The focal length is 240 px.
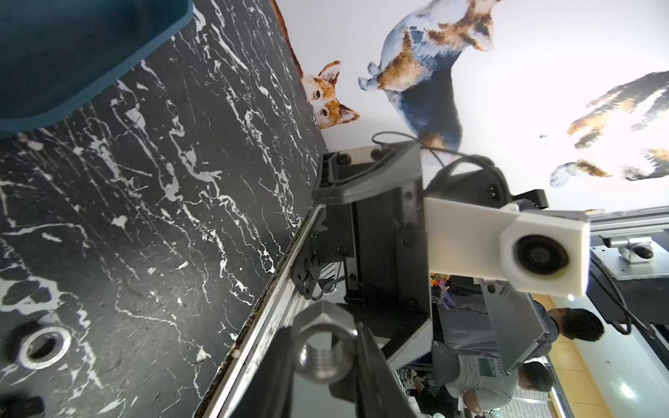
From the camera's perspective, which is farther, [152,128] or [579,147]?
[579,147]

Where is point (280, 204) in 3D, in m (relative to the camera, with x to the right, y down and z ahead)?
(-0.097, -0.008, 0.421)

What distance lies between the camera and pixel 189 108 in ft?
0.936

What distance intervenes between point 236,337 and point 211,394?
2.19 inches

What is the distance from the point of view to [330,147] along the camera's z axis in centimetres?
68.7

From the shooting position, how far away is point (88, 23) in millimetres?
203

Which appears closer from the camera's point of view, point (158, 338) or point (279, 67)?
point (158, 338)

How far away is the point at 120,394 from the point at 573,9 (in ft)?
2.607

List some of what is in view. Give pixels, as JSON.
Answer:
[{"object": "silver hex nut", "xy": [326, 360]}]

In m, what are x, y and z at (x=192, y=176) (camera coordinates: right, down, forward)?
(-0.168, -0.036, 0.275)

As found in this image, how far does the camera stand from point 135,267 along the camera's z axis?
212 millimetres

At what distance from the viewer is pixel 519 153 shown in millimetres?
572

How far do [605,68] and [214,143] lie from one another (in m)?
0.698

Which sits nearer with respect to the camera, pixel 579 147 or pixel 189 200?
pixel 189 200

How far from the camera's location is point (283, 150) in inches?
17.95

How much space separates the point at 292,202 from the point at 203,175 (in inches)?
7.29

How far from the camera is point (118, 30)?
22.4 centimetres

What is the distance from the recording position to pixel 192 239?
0.869 feet
